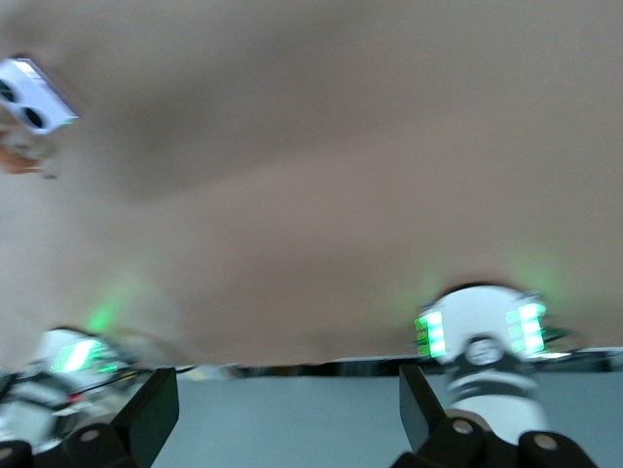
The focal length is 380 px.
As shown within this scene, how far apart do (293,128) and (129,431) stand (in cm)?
39.8

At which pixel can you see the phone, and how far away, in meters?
(38, 93), 0.459 meters

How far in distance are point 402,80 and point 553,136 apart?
0.598ft

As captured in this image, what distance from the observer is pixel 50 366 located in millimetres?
999

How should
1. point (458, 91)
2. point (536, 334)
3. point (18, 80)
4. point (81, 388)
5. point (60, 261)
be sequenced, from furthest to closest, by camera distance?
point (81, 388)
point (60, 261)
point (536, 334)
point (18, 80)
point (458, 91)

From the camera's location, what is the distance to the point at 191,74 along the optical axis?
0.430 meters

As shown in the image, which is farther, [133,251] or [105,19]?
[133,251]

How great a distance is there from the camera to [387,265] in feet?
2.041

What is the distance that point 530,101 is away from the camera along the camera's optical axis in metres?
0.392

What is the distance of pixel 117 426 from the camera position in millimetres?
113

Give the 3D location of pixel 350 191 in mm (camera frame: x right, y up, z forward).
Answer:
(51, 60, 520)

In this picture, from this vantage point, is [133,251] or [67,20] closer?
[67,20]

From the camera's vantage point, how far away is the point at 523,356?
55.3 cm

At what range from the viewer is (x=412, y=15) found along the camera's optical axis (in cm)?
35.1

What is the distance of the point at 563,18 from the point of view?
33.4 centimetres

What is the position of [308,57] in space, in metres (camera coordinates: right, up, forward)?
(-0.006, 0.188, 0.395)

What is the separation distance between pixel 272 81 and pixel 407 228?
279 mm

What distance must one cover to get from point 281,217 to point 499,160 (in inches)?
12.14
